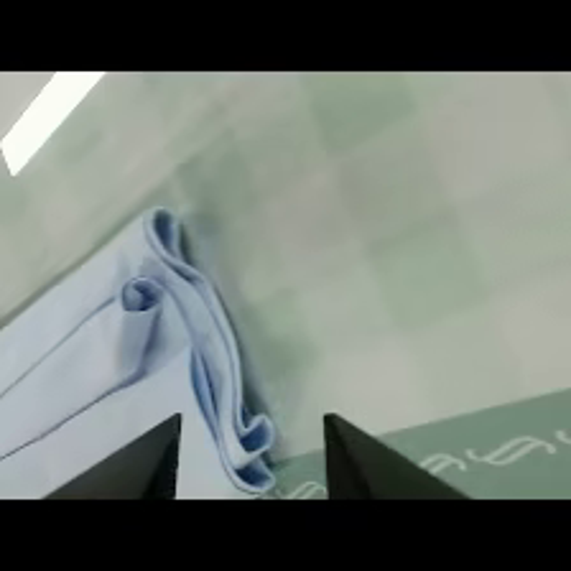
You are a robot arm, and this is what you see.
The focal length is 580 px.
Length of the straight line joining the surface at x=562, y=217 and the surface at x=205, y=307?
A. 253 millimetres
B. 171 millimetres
B. 171 millimetres
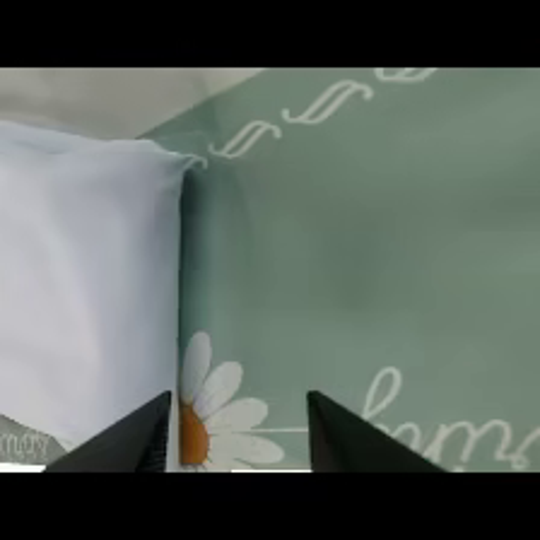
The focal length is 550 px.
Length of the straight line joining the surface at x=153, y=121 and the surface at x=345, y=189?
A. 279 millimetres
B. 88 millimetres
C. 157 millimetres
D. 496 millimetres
B. 88 millimetres
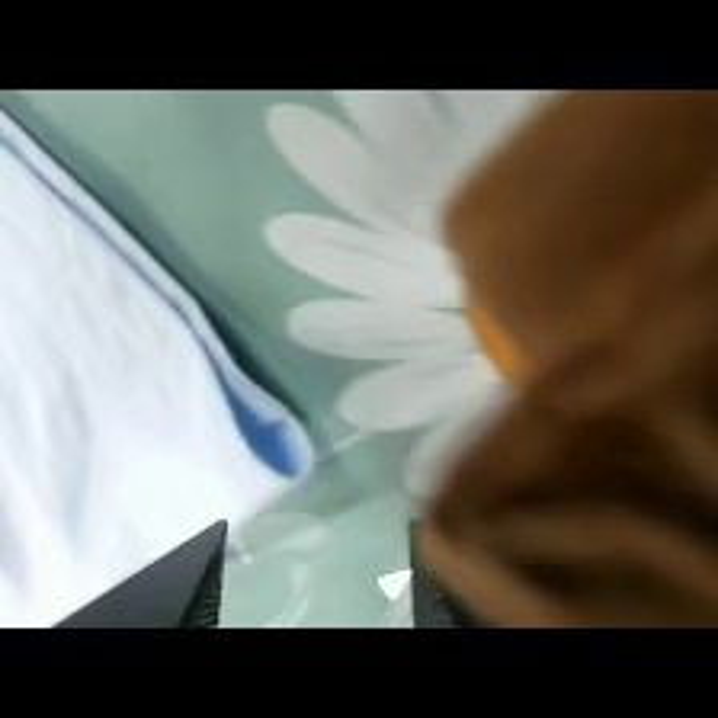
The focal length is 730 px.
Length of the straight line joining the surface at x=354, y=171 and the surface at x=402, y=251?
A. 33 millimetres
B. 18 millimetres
B. 18 millimetres
